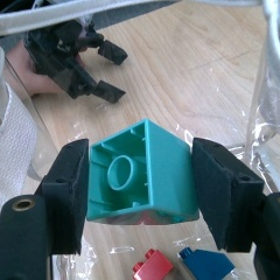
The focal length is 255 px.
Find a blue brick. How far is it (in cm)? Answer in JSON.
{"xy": [207, 264], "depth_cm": 21.1}
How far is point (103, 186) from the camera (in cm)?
11.5
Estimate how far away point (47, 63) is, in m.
0.290
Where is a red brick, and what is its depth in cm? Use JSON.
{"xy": [152, 264], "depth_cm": 22.6}
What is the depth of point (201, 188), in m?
0.096
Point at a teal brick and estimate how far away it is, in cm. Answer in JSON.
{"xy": [140, 172], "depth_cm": 10.7}
